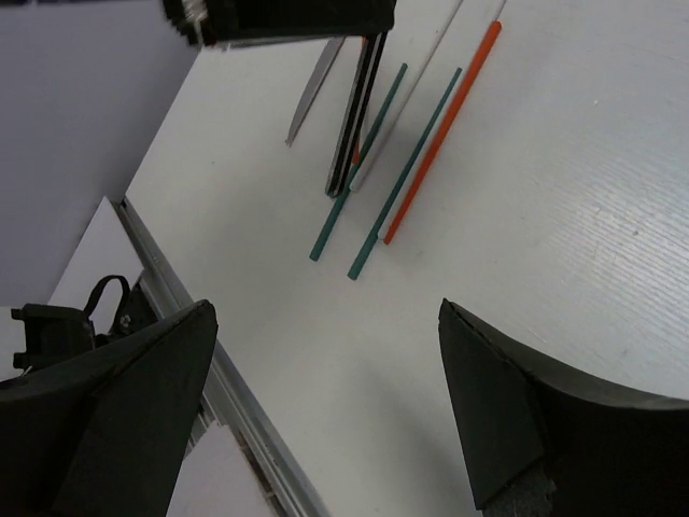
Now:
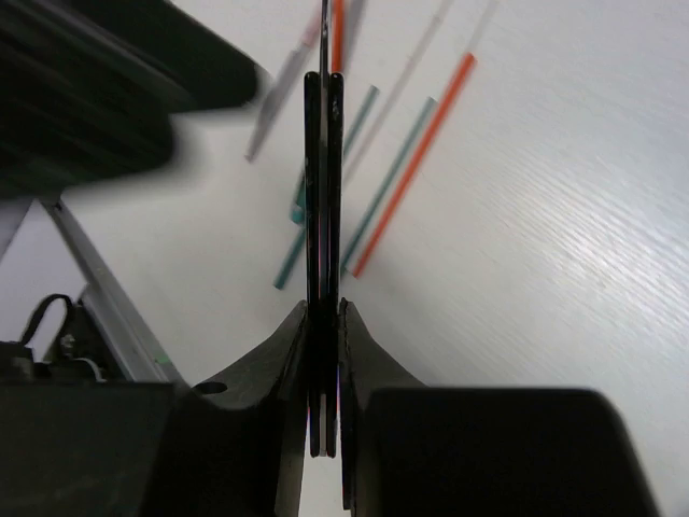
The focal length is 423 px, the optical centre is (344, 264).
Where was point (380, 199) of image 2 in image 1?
[410, 168]
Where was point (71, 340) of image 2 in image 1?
[128, 320]
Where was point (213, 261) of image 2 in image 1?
[256, 239]
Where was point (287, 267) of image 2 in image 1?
[324, 238]
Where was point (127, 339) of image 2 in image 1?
hidden
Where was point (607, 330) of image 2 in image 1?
[644, 279]
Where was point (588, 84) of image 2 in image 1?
[618, 35]
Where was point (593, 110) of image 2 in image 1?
[624, 60]
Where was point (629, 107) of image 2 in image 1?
[663, 52]
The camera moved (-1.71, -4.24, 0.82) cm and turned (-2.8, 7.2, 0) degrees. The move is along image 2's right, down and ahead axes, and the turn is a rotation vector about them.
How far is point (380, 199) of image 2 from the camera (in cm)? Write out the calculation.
In image 1: (410, 168)
Lens distortion: small
With the camera's turn undone = (410, 168) rotated by (2.8, -7.2, 0) degrees = (357, 147)
Parallax in y = 147 - 199 = -52 px
Pixels from centre = 147 - 264 = -117 px
Depth = (focal length · move down - pixels from centre · move ahead) / parallax = (423 · (-4.24) - (-117) · 0.82) / (-52) = (-1793.52 - (-95.94)) / (-52) = -1697.58 / (-52) = 32.6 cm
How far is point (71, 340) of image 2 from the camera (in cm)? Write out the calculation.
In image 1: (128, 320)
Lens distortion: small
With the camera's turn undone = (128, 320) rotated by (2.8, -7.2, 0) degrees = (57, 303)
Parallax in y = 303 - 340 = -37 px
Pixels from centre = 303 - 264 = 39 px
Depth = (focal length · move down - pixels from centre · move ahead) / parallax = (423 · (-4.24) - 39 · 0.82) / (-37) = (-1793.52 - 31.98) / (-37) = -1825.5 / (-37) = 49.3 cm
